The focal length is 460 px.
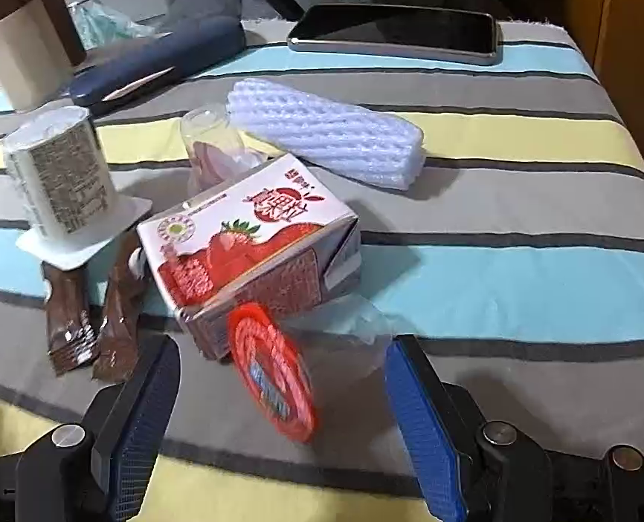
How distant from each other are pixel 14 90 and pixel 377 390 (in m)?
0.387

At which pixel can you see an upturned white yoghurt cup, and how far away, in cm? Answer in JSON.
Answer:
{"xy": [65, 186], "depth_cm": 17.8}

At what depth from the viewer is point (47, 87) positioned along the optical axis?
0.333 metres

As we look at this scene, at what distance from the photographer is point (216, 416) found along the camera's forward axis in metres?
0.151

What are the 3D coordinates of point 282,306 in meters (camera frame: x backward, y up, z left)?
(-0.163, -0.016, 0.014)

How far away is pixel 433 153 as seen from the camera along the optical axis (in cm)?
22.5

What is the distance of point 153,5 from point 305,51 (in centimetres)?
54.2

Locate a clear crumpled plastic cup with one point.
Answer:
(210, 145)

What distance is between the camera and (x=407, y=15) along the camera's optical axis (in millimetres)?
324

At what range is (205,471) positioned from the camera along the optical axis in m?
0.138

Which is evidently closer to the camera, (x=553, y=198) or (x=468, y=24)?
(x=553, y=198)

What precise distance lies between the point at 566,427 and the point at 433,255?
0.087 metres

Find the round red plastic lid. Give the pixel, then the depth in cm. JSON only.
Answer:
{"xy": [272, 373], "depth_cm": 12.6}

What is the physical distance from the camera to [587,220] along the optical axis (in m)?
0.183

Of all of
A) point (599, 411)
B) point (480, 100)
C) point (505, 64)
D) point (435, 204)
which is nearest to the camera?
point (599, 411)

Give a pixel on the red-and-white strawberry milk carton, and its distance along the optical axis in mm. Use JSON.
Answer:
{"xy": [248, 252], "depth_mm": 154}

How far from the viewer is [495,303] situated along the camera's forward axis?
0.165 m

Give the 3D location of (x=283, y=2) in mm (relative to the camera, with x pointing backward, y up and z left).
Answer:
(-381, 243, 32)

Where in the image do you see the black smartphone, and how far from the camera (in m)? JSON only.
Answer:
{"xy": [397, 35], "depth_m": 0.305}

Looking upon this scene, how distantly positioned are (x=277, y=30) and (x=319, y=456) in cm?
33.0

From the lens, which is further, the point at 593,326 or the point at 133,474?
the point at 593,326

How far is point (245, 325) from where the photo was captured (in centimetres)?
13.3
